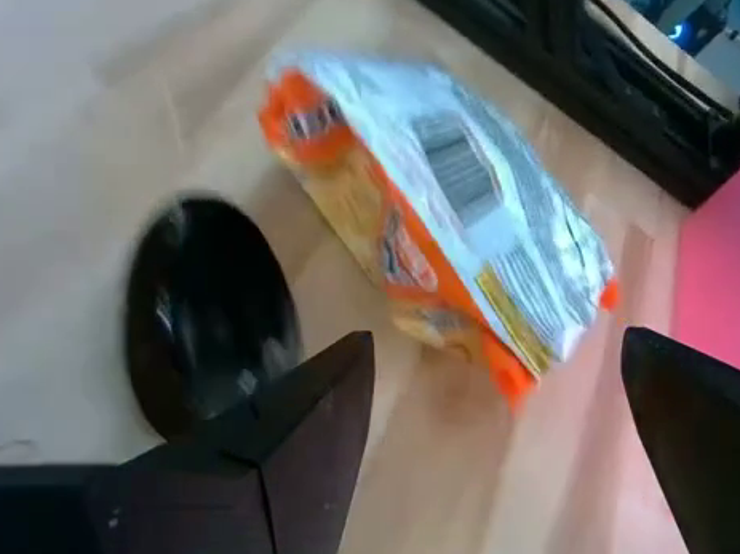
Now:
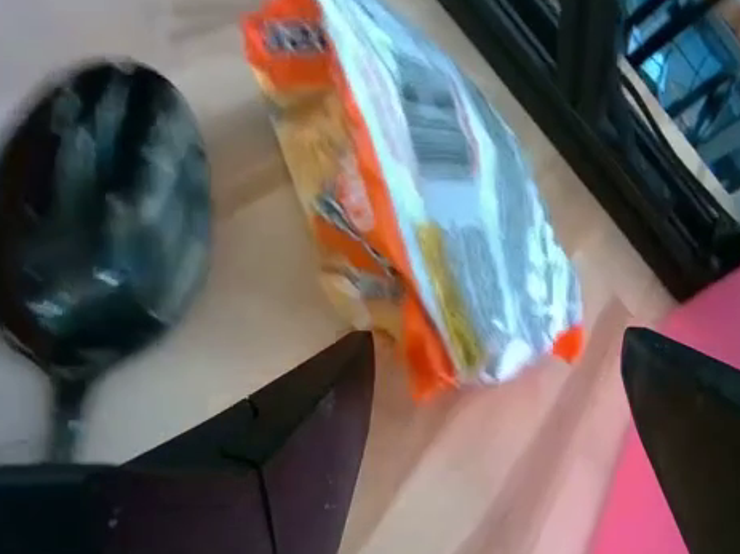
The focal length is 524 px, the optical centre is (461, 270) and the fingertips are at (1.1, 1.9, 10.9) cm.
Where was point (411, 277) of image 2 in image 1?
[482, 319]
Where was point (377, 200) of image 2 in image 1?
[437, 263]
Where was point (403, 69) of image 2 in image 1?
[418, 131]
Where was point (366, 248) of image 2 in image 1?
[437, 300]
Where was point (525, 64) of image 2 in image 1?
[495, 27]
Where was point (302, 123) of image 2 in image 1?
[334, 185]
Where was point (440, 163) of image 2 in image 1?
[473, 204]
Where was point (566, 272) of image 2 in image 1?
[591, 239]
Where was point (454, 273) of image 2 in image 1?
[512, 300]
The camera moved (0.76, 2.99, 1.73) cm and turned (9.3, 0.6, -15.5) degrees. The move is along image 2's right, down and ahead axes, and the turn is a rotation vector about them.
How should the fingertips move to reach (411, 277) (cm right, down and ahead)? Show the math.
Match in image 1: (482, 319)
Lens distortion: small
With the camera's turn undone = (482, 319) rotated by (-9.3, -0.6, 15.5) degrees = (451, 409)
Disparity in y = 409 − 277 = 132 px
Pixels from centre = 409 − 270 = 139 px
Depth = (focal length × move down − pixels from centre × move ahead) ÷ disparity = (524 × 2.99 − 139 × 1.73) ÷ 132 = (1566.76 − 240.47) ÷ 132 = 1326.29 ÷ 132 = 10.0 cm
Right of the camera = (x − centre x) × depth ÷ focal length = (411 − 461) × 10.0 ÷ 524 = -1.0 cm
Down from the camera = (y − centre y) × depth ÷ focal length = (277 − 270) × 10.0 ÷ 524 = 0.1 cm
From the fingertips = (right, down, depth) − fingertips = (-1.0, 0.1, 10.0) − (1.1, 1.9, 10.9) = (-2.1, -1.8, -0.9) cm
Would the fingertips close on that exact spot? no
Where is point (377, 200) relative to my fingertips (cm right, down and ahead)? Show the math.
Match in image 1: (437, 263)
Lens distortion: small
With the camera's turn undone = (437, 263) rotated by (-9.3, -0.6, 15.5) degrees = (423, 341)
Disparity in y = 341 − 200 = 141 px
Pixels from centre = 341 − 270 = 71 px
Depth = (focal length × move down − pixels from centre × move ahead) ÷ disparity = (524 × 2.99 − 71 × 1.73) ÷ 141 = (1566.76 − 122.83) ÷ 141 = 1443.93 ÷ 141 = 10.2 cm
Right of the camera = (x − centre x) × depth ÷ focal length = (377 − 461) × 10.2 ÷ 524 = -1.6 cm
Down from the camera = (y − centre y) × depth ÷ focal length = (200 − 270) × 10.2 ÷ 524 = -1.4 cm
From the fingertips = (right, down, depth) − fingertips = (-1.6, -1.4, 10.2) − (1.1, 1.9, 10.9) = (-2.7, -3.3, -0.7) cm
Would the fingertips close on that exact spot? no
